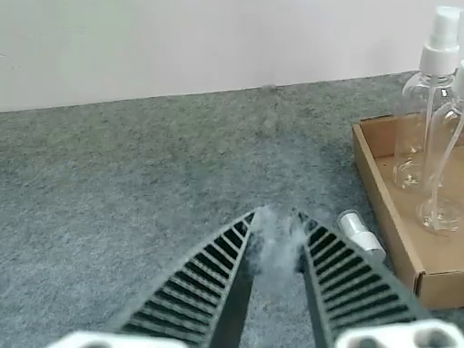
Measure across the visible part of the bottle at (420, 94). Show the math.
Actual span: about 2.9 cm
Endpoints: (404, 89), (443, 103)
Apparent span = sqrt((443 - 404)^2 + (103 - 89)^2) = 41 px
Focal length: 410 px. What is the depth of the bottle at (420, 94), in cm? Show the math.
Depth = focal length * actual span / apparent span = 410 * 2.9 / 41 = 29.0 cm
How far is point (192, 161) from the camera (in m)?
0.386
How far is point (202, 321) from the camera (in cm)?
8.8
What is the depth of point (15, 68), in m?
0.465
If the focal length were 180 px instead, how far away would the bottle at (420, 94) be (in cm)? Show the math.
Depth = focal length * actual span / apparent span = 180 * 2.9 / 41 = 12.7 cm
